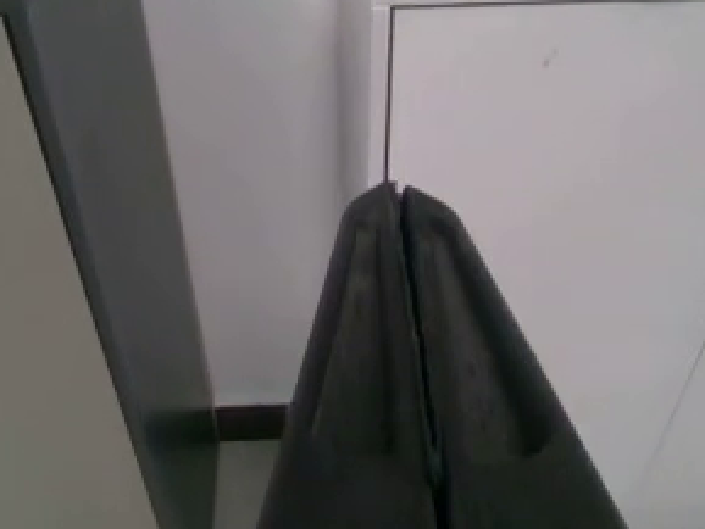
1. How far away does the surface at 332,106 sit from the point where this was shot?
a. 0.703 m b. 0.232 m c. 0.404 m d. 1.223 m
a
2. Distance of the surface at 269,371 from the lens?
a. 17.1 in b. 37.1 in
b
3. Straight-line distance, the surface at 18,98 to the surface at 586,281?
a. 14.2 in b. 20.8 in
a
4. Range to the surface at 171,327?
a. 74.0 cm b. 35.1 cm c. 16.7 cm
a
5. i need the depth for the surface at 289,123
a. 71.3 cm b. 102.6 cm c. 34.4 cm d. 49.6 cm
a
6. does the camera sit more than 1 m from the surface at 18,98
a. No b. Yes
a
